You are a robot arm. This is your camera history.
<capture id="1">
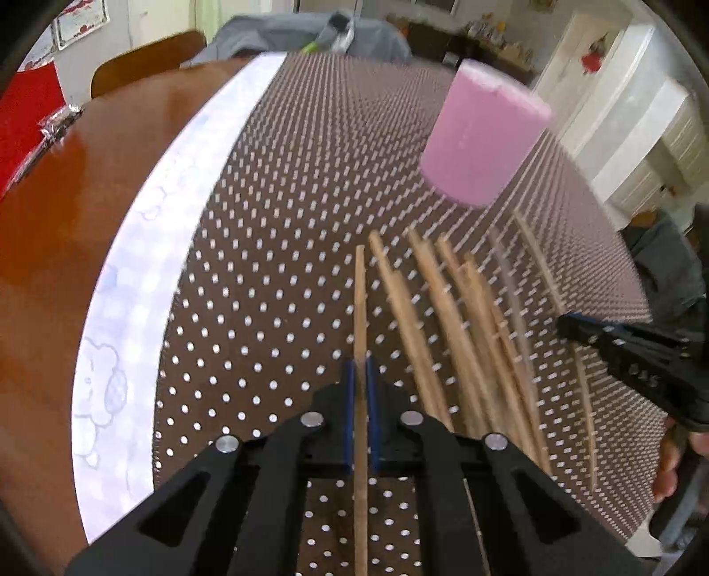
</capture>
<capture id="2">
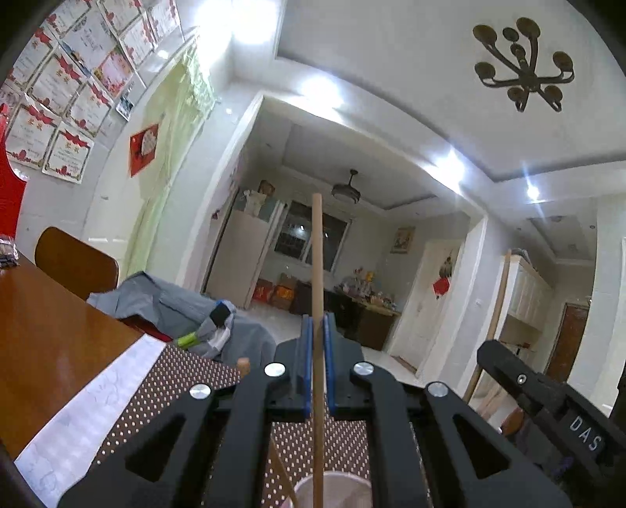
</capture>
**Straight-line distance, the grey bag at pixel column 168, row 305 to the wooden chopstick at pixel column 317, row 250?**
519 mm

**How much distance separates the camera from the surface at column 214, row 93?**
1578 mm

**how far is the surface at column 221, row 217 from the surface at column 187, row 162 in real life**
1069 mm

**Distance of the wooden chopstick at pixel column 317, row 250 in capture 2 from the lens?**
148 mm

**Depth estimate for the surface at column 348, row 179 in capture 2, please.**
3963 mm

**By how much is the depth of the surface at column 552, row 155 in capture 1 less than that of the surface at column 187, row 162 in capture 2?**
1411 mm

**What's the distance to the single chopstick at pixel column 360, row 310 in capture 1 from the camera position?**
153 mm

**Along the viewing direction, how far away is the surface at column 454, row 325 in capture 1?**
162 mm

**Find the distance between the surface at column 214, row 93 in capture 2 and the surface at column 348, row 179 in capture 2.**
2788 mm

